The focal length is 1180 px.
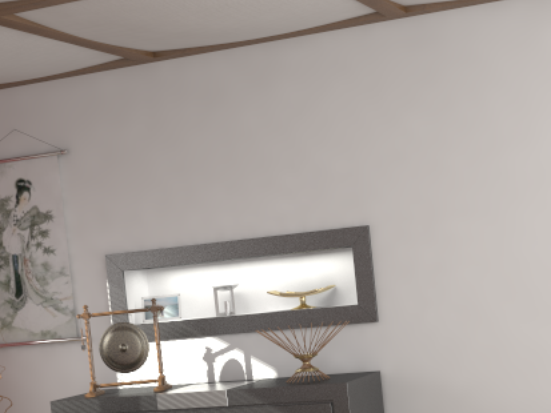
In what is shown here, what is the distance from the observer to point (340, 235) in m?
6.25

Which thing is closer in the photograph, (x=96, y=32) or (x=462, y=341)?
(x=96, y=32)

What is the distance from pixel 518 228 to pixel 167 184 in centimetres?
200

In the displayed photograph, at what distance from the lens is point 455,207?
6020 millimetres

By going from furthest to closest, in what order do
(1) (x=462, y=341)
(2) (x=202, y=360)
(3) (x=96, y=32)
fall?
(2) (x=202, y=360)
(1) (x=462, y=341)
(3) (x=96, y=32)

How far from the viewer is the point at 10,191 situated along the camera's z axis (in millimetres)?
7101

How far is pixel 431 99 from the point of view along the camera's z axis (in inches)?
240

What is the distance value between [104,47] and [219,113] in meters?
0.82

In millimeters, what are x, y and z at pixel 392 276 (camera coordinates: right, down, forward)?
(613, 365, 6150)

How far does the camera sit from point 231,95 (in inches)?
258

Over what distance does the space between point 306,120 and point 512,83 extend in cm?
112

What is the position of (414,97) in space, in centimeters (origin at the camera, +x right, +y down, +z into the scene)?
(71, -56, 612)

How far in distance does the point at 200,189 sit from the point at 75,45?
1.11m

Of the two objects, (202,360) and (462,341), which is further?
(202,360)

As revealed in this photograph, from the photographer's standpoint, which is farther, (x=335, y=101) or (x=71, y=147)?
(x=71, y=147)

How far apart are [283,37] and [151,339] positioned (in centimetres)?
185

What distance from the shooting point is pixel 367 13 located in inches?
233

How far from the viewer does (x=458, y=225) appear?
6013 millimetres

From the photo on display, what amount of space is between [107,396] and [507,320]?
7.03ft

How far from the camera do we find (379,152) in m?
6.19

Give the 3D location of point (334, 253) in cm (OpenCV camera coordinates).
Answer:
(33, 26, 655)

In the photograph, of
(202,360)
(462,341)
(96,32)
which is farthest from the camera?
(202,360)

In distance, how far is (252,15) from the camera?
17.8 feet
